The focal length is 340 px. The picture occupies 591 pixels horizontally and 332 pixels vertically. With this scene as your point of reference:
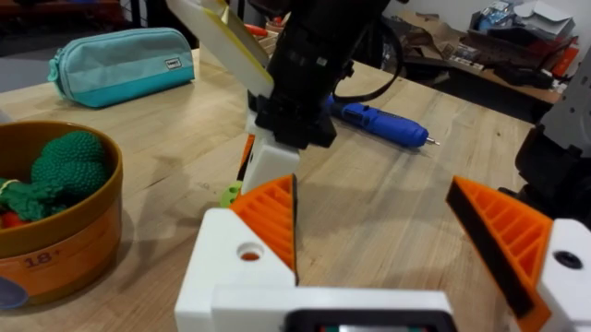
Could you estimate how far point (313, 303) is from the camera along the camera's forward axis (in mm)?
85

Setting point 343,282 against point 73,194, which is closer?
point 73,194

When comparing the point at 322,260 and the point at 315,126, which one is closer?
the point at 315,126

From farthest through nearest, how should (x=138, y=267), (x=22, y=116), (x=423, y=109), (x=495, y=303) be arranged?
(x=423, y=109), (x=22, y=116), (x=495, y=303), (x=138, y=267)

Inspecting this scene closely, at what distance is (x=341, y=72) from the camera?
10.63 inches

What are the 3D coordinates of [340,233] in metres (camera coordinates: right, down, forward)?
(0.056, 0.076, 0.396)

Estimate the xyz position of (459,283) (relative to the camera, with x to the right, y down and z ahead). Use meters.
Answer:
(0.181, 0.124, 0.365)

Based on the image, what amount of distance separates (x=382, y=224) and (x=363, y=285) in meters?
0.103

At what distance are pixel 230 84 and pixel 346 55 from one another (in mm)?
464

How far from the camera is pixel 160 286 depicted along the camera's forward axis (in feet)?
0.991

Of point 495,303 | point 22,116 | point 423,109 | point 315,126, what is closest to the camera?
point 315,126

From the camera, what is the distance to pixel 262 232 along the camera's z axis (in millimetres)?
124

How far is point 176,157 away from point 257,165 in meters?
0.224

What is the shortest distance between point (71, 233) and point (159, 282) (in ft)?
0.306

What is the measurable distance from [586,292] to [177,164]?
0.425 meters

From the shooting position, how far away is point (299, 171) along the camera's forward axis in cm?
48.5

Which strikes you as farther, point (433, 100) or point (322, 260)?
point (433, 100)

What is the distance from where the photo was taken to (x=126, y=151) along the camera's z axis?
44.9 cm

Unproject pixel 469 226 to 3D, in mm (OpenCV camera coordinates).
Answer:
(77, 25, 147)

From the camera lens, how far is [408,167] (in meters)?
0.544

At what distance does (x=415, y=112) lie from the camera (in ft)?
2.411

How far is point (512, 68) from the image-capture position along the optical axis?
1.496 m

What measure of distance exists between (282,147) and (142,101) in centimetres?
39.2
